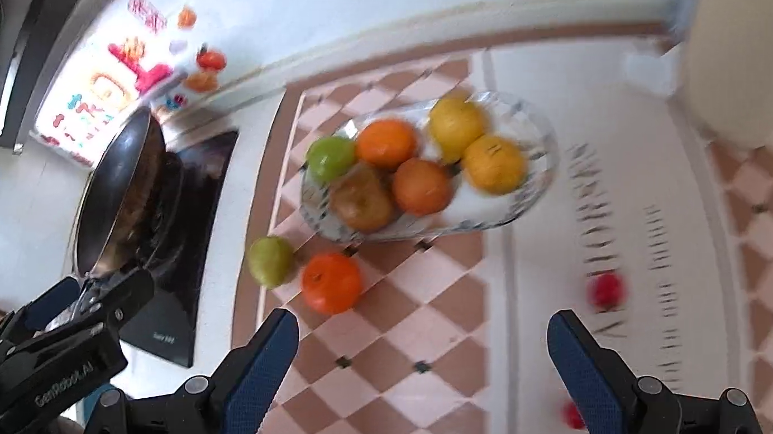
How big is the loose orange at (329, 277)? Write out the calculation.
True span ≈ 6.3 cm
Opposite edges: (317, 253), (346, 311)
Span in the image = √((346 - 317)² + (311 - 253)²) = 65 px
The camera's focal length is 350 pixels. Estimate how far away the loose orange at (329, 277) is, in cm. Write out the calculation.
Depth = focal length × true span / span in the image = 350 × 6.3 / 65 = 33.9 cm
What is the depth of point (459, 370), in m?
0.289
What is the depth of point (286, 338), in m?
0.102
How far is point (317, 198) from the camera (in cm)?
38.6
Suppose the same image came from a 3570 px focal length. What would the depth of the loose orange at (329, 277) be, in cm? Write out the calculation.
Depth = focal length × true span / span in the image = 3570 × 6.3 / 65 = 346.0 cm
